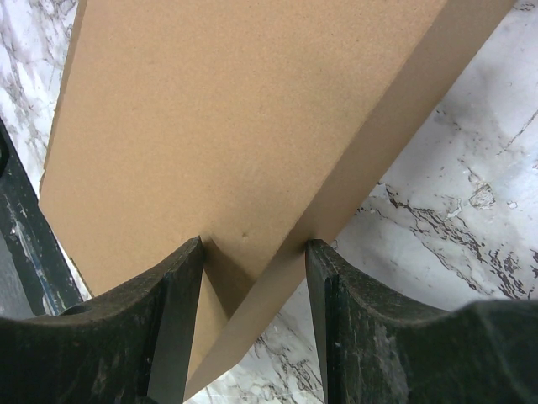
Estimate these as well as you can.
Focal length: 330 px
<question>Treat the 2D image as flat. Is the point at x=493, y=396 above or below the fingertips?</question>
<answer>The point at x=493, y=396 appears below the fingertips in the 2D image.</answer>
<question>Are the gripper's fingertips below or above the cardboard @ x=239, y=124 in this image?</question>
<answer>In the image, the gripper's fingertips are below the cardboard @ x=239, y=124.</answer>
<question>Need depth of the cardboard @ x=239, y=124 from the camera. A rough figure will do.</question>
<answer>Somewhere near 13 cm.</answer>
